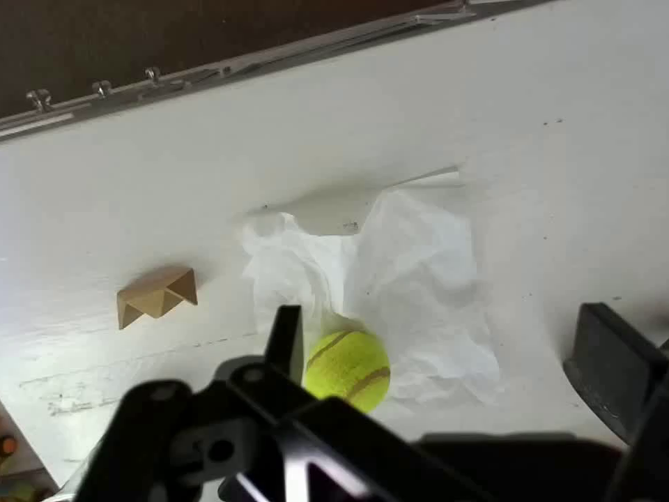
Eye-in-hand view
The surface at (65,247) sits 376 mm from the camera.
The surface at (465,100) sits 328 mm from the camera.
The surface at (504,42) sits 313 mm from the camera.
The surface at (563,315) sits 396 mm from the camera.
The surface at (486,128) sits 335 mm from the camera.
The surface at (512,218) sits 362 mm from the camera.
